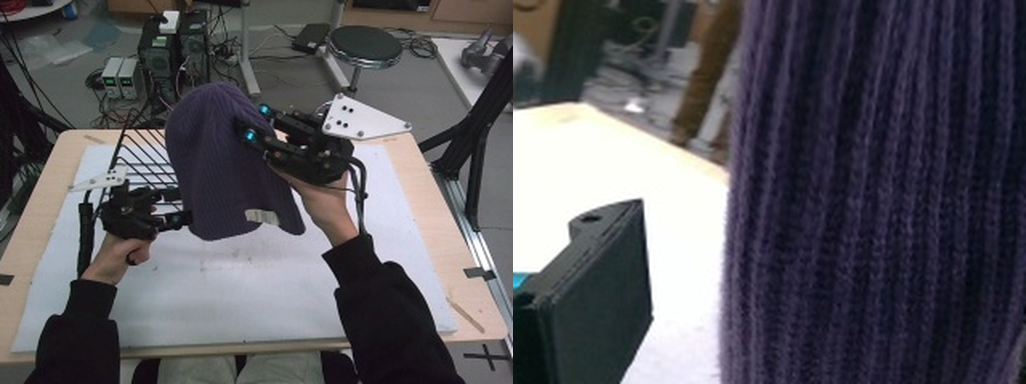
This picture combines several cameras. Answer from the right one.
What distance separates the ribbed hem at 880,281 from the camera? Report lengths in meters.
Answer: 0.112
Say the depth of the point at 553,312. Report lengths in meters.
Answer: 0.069
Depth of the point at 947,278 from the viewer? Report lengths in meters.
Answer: 0.099
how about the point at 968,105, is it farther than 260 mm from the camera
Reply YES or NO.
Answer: NO
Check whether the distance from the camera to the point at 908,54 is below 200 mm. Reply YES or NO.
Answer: YES
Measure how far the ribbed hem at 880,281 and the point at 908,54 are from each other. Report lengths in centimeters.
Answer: 4.7
